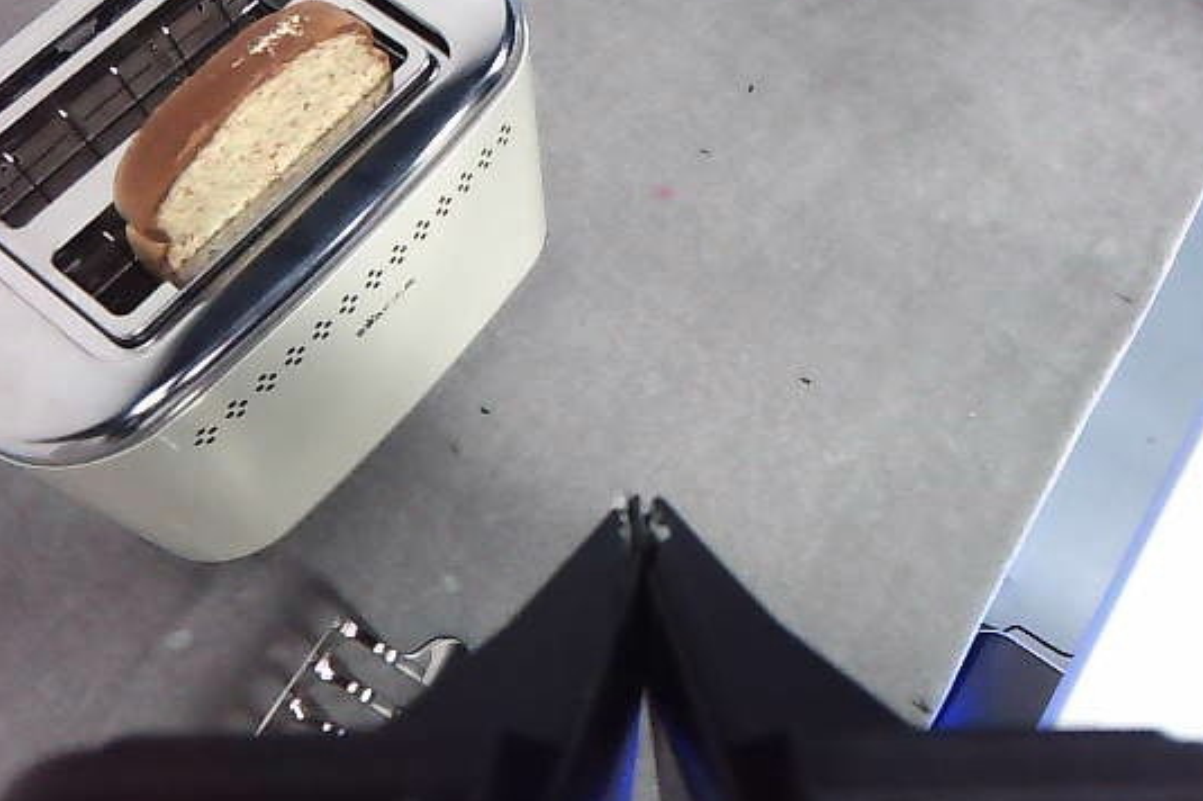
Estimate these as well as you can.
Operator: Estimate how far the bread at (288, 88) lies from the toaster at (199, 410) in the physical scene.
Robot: The distance of the toaster at (199, 410) from the bread at (288, 88) is about 113 millimetres.
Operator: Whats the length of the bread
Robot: The physical length of the bread comes to roughly 100 millimetres.
